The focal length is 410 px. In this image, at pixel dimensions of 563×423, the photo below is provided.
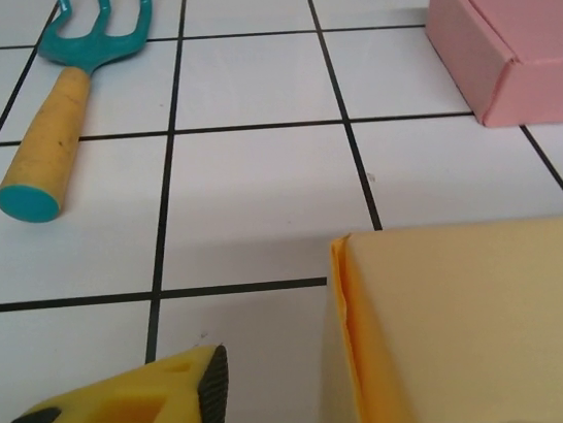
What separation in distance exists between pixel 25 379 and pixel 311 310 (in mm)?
110

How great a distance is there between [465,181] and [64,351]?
19.7cm

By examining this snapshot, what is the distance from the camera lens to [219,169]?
0.21 meters

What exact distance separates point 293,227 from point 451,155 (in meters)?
0.10

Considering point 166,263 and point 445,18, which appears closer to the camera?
point 166,263

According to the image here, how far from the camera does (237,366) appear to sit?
150 millimetres

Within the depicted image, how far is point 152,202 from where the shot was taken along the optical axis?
0.20 meters

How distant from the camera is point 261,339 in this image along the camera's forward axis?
0.515 feet

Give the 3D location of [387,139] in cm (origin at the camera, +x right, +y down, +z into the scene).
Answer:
(5.8, -3.9, 22.6)

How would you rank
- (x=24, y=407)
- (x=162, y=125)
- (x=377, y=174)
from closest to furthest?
(x=24, y=407) < (x=377, y=174) < (x=162, y=125)

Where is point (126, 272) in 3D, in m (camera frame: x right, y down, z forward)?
(-0.067, 0.026, 0.174)

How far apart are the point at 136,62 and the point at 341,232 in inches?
7.28

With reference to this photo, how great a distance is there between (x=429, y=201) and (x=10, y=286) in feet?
0.63

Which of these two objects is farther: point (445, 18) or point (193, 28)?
point (193, 28)

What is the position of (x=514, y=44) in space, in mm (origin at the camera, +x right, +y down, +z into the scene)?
(120, -86, 210)

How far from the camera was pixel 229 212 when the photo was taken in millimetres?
195

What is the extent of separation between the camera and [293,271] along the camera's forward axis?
0.17 m

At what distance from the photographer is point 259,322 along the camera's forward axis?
0.528 feet

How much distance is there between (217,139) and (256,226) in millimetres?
63

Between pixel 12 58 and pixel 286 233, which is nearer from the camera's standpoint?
pixel 286 233

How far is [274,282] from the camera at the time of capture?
17.2 centimetres

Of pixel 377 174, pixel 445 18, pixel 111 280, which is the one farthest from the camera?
pixel 445 18

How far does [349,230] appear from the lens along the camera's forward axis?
18.8 cm
